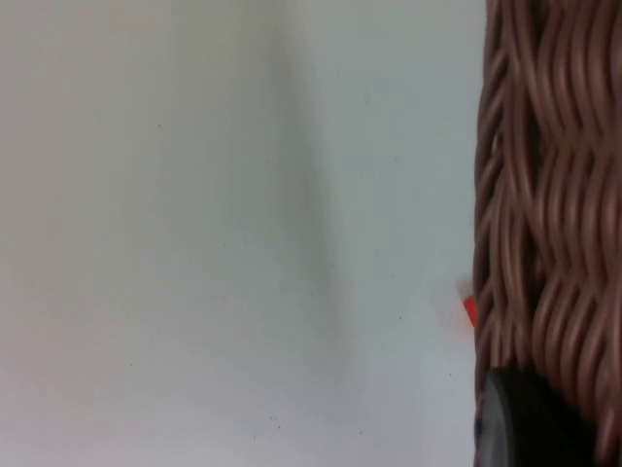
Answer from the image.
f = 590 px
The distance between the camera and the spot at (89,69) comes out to 0.324 meters.
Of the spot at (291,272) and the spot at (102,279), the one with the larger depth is the spot at (291,272).
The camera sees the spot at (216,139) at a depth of 0.354 meters.
